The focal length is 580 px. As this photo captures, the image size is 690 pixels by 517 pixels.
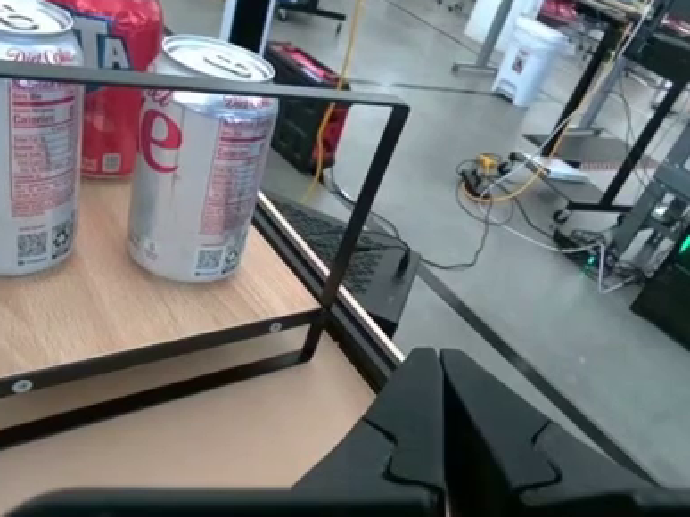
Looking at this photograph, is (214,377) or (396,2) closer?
(214,377)

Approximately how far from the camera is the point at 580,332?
2.356 meters

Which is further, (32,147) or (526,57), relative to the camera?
(526,57)

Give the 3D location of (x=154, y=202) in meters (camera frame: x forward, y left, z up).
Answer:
(0.307, 0.099, 0.029)

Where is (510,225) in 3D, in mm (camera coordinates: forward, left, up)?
(3024, -890, 176)

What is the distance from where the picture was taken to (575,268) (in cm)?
284.7

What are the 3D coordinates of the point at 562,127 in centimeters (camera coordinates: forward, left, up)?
(315.1, -122.0, 73.3)

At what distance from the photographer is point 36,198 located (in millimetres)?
277

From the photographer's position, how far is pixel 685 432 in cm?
201.8

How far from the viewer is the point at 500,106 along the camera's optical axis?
4.756 m

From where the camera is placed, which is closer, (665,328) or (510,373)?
(510,373)

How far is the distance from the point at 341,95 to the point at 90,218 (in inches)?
7.26

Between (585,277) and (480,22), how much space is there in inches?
133.25

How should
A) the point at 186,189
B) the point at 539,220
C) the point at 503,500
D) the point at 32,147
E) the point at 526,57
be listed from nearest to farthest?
the point at 503,500
the point at 32,147
the point at 186,189
the point at 539,220
the point at 526,57

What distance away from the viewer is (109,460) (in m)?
0.287

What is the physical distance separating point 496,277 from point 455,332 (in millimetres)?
554

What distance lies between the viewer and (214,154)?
28.9 cm

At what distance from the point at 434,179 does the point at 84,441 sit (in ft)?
9.932

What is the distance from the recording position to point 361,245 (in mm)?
1090

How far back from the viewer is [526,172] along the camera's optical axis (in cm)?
330.2

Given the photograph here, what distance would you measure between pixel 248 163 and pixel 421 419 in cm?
24.7

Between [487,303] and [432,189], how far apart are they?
953mm

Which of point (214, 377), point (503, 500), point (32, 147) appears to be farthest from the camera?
point (214, 377)
